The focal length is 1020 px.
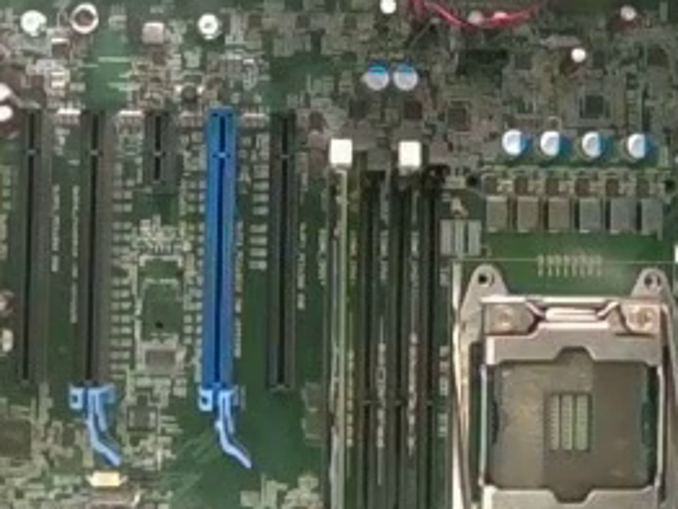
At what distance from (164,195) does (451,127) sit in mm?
98

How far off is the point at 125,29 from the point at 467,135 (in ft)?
0.391

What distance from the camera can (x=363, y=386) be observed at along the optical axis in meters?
0.336

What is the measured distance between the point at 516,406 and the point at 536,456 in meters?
0.018

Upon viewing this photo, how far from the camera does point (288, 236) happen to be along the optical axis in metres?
0.336

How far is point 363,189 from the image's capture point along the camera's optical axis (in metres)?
0.335

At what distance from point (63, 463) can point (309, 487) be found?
81 mm

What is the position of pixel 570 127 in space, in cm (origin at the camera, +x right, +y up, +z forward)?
(7.7, 4.3, 34.2)

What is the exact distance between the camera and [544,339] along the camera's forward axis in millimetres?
333

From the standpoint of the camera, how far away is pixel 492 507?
333 mm

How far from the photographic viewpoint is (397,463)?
336 millimetres

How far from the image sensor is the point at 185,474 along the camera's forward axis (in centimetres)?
33.5

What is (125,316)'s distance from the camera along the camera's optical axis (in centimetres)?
33.5

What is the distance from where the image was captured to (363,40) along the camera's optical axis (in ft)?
1.112

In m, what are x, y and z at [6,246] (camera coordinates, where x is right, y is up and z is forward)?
(-0.109, 0.003, 0.332)

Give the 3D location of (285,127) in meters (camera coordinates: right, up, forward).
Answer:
(-0.017, 0.042, 0.333)

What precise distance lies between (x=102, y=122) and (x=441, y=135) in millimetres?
111

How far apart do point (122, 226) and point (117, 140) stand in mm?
28
